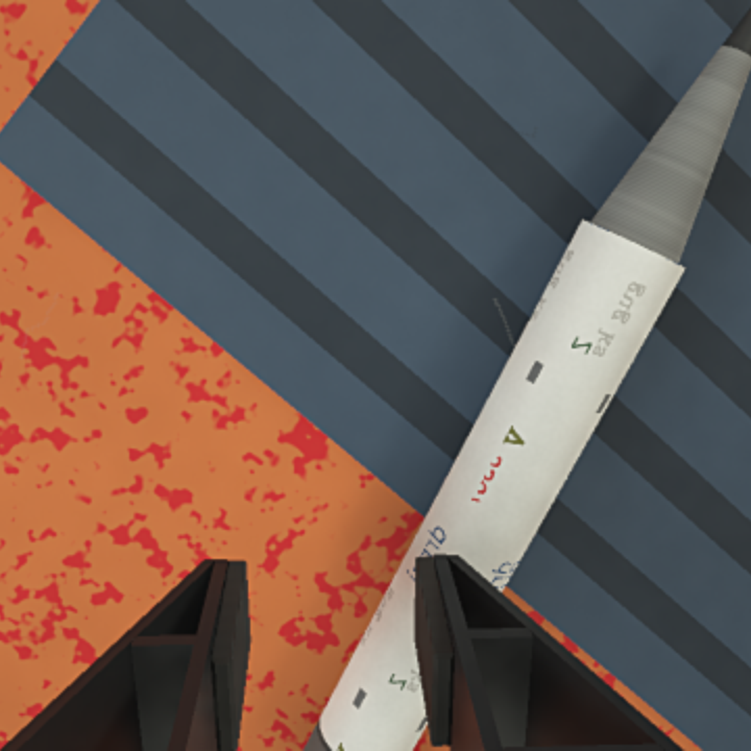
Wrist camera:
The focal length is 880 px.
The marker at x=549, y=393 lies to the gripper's right.
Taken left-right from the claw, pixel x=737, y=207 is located 5.8 centimeters to the right.
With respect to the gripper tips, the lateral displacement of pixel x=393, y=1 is 0.9 centimeters to the right.
